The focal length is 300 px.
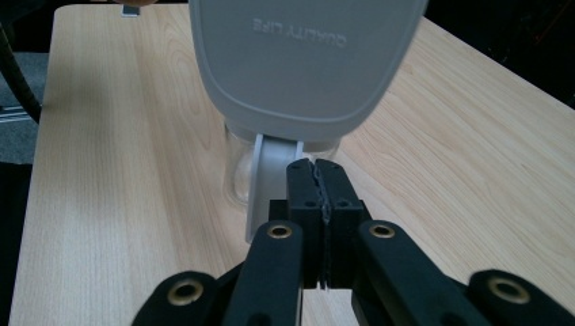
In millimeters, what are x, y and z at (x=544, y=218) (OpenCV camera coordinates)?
(225, 48, 256)

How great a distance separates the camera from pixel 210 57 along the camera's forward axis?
11.1 centimetres

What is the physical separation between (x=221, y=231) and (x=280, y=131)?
0.107 metres

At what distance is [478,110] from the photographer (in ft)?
1.185

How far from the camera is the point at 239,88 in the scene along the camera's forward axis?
119mm

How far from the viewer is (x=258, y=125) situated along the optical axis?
0.131 metres

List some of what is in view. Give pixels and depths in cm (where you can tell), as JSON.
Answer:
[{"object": "grey hinged lid", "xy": [305, 61], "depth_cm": 10.9}, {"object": "clear container", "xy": [239, 169]}]

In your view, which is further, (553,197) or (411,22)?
(553,197)

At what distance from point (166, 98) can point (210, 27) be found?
0.211 meters

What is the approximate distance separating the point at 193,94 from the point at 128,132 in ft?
0.253

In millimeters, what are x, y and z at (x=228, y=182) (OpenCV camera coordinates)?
(-44, 15, 223)

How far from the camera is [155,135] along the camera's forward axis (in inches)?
10.11

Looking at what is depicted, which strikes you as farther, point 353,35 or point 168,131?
point 168,131

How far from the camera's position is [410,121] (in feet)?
1.066

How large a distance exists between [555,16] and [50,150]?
200.8cm

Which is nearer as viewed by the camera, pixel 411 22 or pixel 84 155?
pixel 411 22

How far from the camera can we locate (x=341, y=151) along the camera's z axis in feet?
0.908

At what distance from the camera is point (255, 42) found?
106mm
